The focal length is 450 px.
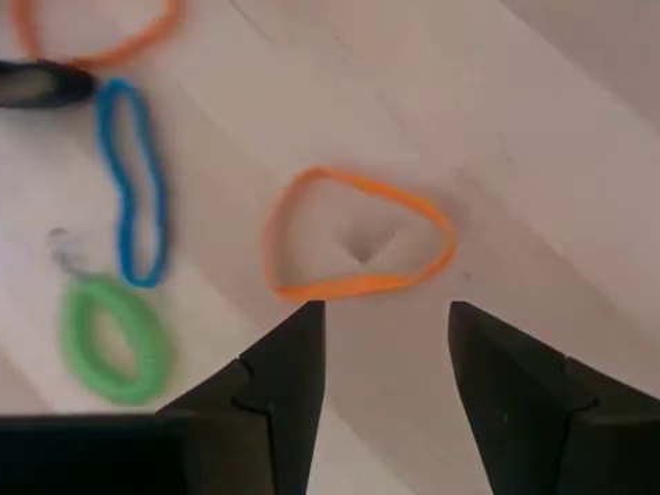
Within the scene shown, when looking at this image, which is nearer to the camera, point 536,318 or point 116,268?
point 536,318

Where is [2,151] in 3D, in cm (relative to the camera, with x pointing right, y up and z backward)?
(-14.0, 4.1, -19.7)

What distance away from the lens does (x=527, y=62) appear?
139 mm

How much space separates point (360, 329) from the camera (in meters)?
0.159

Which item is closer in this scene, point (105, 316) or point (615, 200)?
point (615, 200)

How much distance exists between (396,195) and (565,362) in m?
0.090

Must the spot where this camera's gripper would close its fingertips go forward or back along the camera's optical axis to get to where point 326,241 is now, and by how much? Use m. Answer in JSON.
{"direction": "forward", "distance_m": 0.052}

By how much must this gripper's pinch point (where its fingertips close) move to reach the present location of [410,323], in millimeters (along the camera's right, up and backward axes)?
(12, -9, -46)

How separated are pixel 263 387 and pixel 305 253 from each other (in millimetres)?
99

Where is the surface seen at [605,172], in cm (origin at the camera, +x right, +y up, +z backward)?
(8.6, 2.3, -13.5)

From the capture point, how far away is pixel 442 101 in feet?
0.481

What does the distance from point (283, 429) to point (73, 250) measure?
0.532 feet

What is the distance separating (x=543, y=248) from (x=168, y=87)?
0.148 meters

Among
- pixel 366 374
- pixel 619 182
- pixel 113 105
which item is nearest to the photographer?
pixel 619 182

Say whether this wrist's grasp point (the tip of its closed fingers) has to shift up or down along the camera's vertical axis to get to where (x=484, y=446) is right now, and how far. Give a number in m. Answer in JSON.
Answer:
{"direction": "down", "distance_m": 0.021}

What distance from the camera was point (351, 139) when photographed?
15.6cm

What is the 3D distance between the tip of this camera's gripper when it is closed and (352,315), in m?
0.052

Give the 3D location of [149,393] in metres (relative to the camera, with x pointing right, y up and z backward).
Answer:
(-0.072, -0.059, -0.182)

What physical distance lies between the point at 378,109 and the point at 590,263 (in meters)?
0.086

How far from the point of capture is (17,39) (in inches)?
7.49

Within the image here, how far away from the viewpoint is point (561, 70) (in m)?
0.136

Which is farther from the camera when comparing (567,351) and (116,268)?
(116,268)

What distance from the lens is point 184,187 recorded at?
0.174 m

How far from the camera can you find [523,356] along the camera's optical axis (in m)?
0.074

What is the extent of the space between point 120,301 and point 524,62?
6.82 inches

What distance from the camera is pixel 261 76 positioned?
16.3 cm

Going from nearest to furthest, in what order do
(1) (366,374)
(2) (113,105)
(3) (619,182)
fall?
(3) (619,182)
(1) (366,374)
(2) (113,105)
